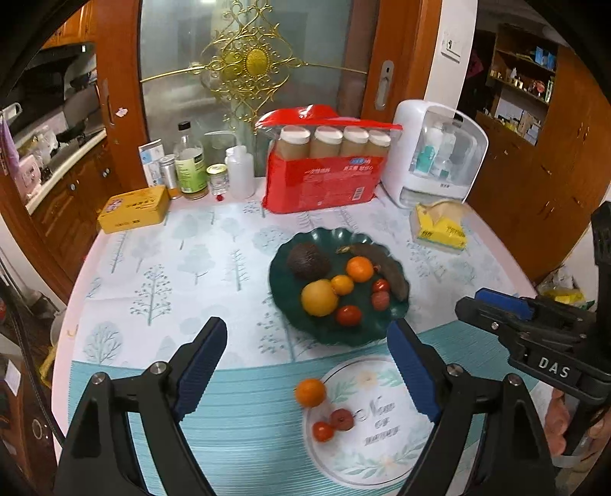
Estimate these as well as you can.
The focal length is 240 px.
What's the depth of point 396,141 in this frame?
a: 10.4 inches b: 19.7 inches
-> b
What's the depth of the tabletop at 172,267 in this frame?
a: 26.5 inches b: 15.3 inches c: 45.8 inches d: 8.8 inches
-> b
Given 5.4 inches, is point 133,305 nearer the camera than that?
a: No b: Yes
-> a
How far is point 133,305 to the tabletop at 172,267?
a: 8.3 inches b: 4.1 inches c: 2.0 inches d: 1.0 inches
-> b
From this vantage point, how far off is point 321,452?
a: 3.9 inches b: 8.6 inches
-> b
